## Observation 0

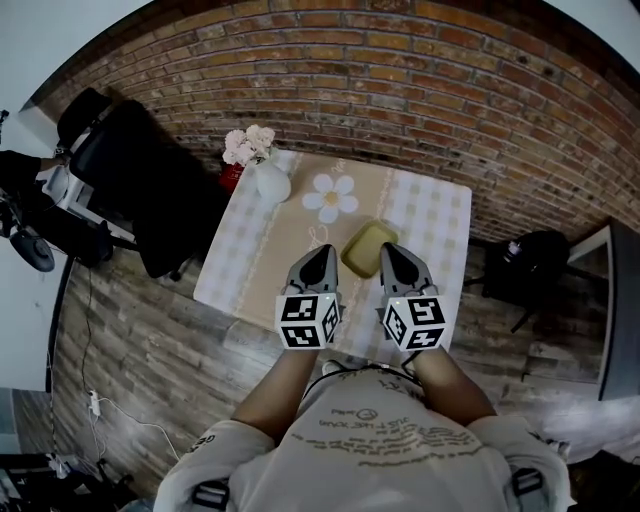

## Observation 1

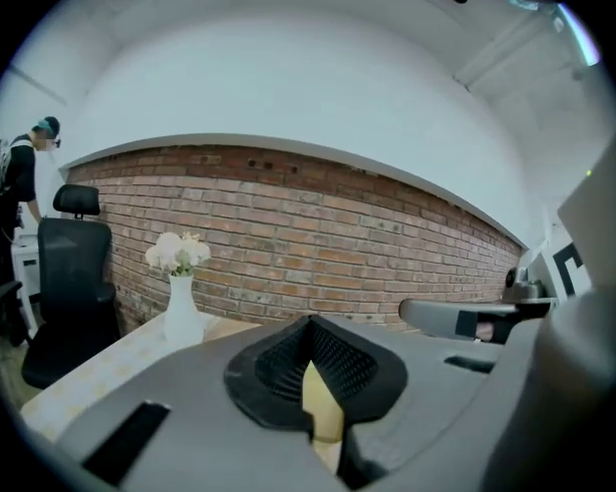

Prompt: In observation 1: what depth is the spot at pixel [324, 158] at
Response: 652 mm.

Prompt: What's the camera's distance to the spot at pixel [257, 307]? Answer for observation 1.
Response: 653 mm.

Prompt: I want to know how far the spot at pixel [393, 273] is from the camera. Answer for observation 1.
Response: 717 mm.

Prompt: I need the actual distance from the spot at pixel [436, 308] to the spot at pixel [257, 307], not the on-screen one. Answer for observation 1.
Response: 679 mm.

